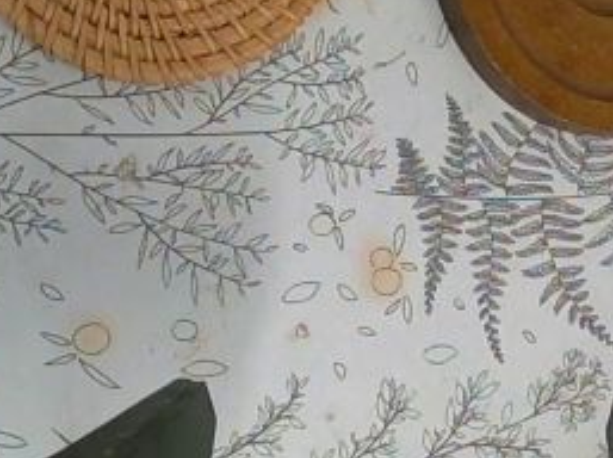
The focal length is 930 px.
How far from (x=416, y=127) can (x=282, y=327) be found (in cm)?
6.6

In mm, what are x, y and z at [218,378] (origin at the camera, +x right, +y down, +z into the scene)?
(-22, 38, 241)

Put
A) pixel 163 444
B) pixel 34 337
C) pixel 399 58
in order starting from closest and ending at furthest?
pixel 163 444 → pixel 34 337 → pixel 399 58

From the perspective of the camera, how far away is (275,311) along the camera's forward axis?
24.5 centimetres

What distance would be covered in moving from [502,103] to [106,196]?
0.368 ft

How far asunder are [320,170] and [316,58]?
1.15 inches

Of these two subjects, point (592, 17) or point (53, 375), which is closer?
point (53, 375)

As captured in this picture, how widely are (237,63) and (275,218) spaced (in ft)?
0.131

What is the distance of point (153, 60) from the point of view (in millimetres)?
230

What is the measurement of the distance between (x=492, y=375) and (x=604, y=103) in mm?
86

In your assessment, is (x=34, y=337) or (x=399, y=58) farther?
(x=399, y=58)

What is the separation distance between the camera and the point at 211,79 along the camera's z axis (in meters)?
0.239

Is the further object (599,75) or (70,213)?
(599,75)

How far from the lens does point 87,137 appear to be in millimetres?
230

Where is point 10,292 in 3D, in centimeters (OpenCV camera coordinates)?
(-6.8, 1.5, 22.6)

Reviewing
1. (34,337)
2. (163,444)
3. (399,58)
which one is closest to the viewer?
(163,444)

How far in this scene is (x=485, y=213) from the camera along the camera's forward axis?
26.3 centimetres

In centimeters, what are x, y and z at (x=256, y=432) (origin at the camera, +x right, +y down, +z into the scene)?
(-1.3, 5.4, 24.4)

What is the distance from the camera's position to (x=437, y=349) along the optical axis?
260 millimetres

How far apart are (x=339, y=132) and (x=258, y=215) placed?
0.103ft

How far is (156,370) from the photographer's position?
236 mm

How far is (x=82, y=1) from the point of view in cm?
22.5

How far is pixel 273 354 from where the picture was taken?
0.804 ft
